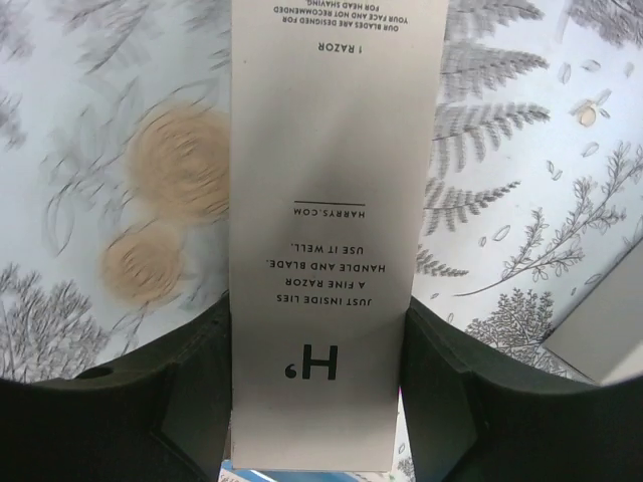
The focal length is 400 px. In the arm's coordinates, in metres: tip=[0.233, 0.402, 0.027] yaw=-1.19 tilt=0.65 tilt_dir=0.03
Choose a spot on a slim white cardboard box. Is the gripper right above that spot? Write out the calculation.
Slim white cardboard box: at (336, 77)
Where the gripper would land: (318, 296)
Error right in the picture ≈ -0.002 m
Error up in the picture ≈ 0.073 m
Picture right, in the arm's axes = (cos(yaw), sin(yaw)) = (cos(-1.19), sin(-1.19)) = (0.372, -0.928)
Picture up, in the arm's axes = (-sin(yaw), cos(yaw)) = (0.928, 0.372)
Move = error right * picture right + error up * picture up = -0.002 * (0.372, -0.928) + 0.073 * (0.928, 0.372) = (0.067, 0.029) m
Target = tip + move = (0.233, 0.402) + (0.067, 0.029) = (0.300, 0.431) m
Distance to move = sqrt(0.067^2 + 0.029^2) = 0.073 m
Lined up (within 0.02 m)? 0.073 >= 0.02, so no
